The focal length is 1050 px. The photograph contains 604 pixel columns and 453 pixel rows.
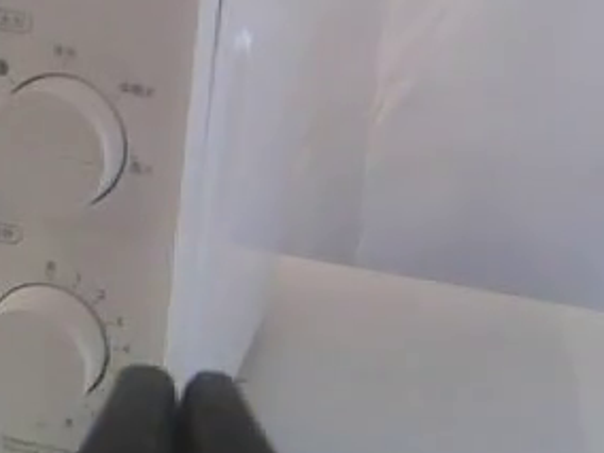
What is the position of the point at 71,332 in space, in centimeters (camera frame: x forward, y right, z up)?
(35.6, -7.9, -3.7)

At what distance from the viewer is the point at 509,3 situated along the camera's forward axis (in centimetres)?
71.5

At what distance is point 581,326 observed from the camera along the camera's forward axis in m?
0.699

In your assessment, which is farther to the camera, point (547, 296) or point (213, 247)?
point (547, 296)

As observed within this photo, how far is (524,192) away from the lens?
0.764m

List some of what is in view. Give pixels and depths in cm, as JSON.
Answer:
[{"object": "knob panel", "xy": [49, 237], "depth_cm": 35.4}]

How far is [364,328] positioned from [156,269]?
1.084 ft

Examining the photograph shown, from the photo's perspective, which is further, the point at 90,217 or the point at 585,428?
the point at 585,428

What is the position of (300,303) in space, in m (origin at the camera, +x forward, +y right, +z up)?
(0.699, -0.001, -0.050)

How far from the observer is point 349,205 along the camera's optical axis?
79.1 centimetres

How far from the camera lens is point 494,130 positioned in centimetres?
75.1

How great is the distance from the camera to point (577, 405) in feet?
1.978

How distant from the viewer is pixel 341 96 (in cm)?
76.1

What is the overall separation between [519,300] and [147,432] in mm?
655

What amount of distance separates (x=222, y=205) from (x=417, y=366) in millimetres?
247

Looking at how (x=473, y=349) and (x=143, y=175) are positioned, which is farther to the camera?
(x=473, y=349)

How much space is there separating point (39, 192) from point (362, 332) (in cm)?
35.3

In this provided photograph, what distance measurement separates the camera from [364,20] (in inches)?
28.99
